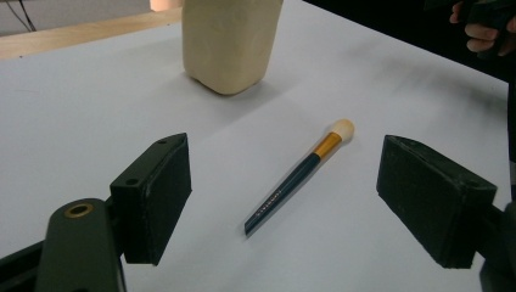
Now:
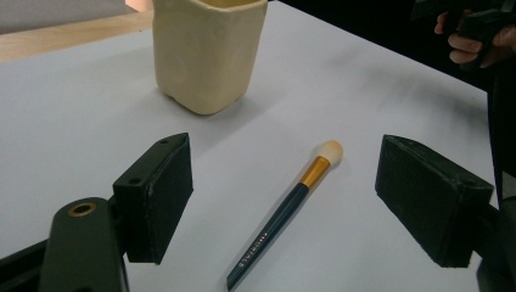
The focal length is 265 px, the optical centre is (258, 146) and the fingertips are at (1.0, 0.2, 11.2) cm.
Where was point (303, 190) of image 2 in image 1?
[315, 159]
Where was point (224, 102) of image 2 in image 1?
[244, 84]
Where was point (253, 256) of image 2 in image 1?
[268, 208]
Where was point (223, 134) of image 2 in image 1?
[242, 112]
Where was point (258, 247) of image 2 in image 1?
[273, 202]
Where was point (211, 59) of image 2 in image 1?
[233, 41]
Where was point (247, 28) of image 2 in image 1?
[266, 15]
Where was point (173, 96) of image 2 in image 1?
[198, 79]
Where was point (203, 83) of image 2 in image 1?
[226, 64]
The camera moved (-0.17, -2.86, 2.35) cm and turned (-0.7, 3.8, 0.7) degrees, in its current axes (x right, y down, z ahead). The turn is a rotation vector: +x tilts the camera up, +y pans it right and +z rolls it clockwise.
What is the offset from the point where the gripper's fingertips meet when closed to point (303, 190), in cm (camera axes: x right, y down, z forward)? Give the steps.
Same point in image 1: (315, 159)
Lens distortion: small
With the camera's turn undone = (315, 159) rotated by (0.7, -3.8, -0.7) degrees = (297, 155)
Disparity in y = 155 - 190 = -35 px
Pixels from centre = 155 - 146 = 9 px
Depth = (focal length · move down - pixels from centre · move ahead) / disparity = (265 · (-2.86) - 9 · 2.35) / (-35) = (-757.9 - 21.15) / (-35) = -779.05 / (-35) = 22.3 cm
Right of the camera = (x - centre x) · depth / focal length = (303 - 258) · 22.3 / 265 = 3.8 cm
Down from the camera = (y - centre y) · depth / focal length = (190 - 146) · 22.3 / 265 = 3.7 cm
Offset = (right, down, depth) - fingertips = (3.8, 3.7, 22.3) - (1.0, 0.2, 11.2) = (2.8, 3.5, 11.1) cm
Would closing now pinch that exact spot? no
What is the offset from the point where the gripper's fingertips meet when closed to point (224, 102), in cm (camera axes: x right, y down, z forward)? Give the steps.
Same point in image 1: (244, 84)
Lens distortion: small
With the camera's turn undone = (244, 84) rotated by (0.7, -3.8, -0.7) degrees = (225, 80)
Disparity in y = 80 - 102 = -22 px
Pixels from centre = 80 - 146 = -66 px
Depth = (focal length · move down - pixels from centre · move ahead) / disparity = (265 · (-2.86) - (-66) · 2.35) / (-22) = (-757.9 - (-155.1)) / (-22) = -602.8 / (-22) = 27.4 cm
Right of the camera = (x - centre x) · depth / focal length = (224 - 258) · 27.4 / 265 = -3.5 cm
Down from the camera = (y - centre y) · depth / focal length = (102 - 146) · 27.4 / 265 = -4.5 cm
Offset = (right, down, depth) - fingertips = (-3.5, -4.5, 27.4) - (1.0, 0.2, 11.2) = (-4.5, -4.7, 16.2) cm
Would closing now pinch that exact spot? no
